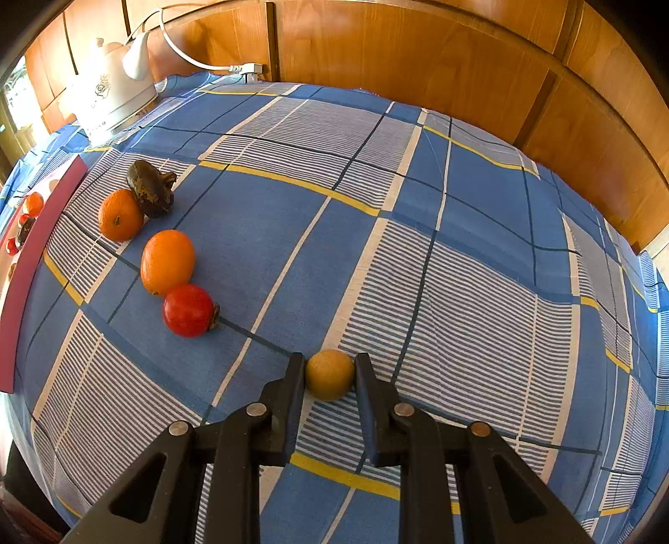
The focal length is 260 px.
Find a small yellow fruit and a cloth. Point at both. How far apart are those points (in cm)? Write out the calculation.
Small yellow fruit: at (330, 370), depth ≈ 10.8 cm
Cloth: at (354, 221), depth ≈ 16.2 cm
Difference in the image plane ≈ 8.1 cm
Depth difference = 16.2 − 10.8 = 5.4 cm
Distance = √(difference in the image plane² + depth difference²) = √(8.1² + 5.4²) = 9.7 cm
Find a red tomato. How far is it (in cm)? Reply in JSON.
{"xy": [189, 309], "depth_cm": 11.2}
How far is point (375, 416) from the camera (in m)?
0.077
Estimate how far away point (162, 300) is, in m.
0.132
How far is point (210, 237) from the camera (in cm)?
15.3
